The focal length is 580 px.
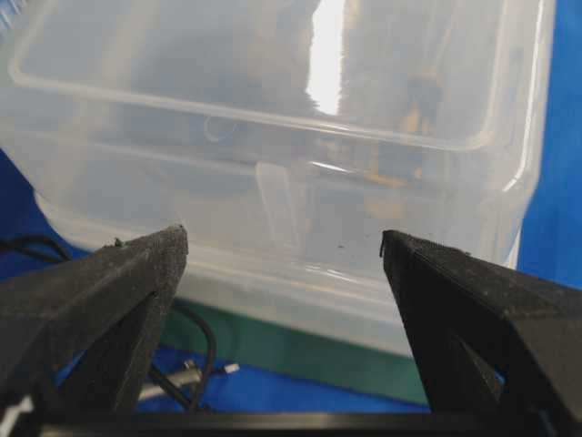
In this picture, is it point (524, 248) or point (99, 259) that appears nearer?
point (99, 259)

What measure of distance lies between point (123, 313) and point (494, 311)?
0.072 m

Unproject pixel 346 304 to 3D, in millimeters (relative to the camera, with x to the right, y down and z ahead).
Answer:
(25, 34, 218)

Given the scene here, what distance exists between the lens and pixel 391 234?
0.158 metres

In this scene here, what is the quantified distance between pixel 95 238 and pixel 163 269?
0.330 feet

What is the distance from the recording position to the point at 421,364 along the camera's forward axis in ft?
0.441

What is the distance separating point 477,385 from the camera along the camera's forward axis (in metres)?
0.124

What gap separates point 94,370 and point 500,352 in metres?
0.086

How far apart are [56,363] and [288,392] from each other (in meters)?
0.191

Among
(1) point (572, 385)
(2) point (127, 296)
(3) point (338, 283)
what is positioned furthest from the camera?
(3) point (338, 283)

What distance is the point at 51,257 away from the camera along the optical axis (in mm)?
296

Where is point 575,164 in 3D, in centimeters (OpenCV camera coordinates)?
(16.5, -2.8, 32.4)

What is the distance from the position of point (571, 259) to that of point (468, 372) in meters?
0.203

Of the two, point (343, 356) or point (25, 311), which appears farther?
point (343, 356)

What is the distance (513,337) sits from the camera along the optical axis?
0.089 metres

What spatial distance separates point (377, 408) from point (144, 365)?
161 mm

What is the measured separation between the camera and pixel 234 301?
0.261 meters

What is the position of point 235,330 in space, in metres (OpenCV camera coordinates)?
(-0.022, 0.056, 0.281)

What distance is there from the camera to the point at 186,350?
274mm

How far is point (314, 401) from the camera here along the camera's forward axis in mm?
267

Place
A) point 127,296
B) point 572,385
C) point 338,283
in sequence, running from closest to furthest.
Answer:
point 572,385 < point 127,296 < point 338,283

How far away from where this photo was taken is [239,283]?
225mm

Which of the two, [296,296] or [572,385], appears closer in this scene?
[572,385]
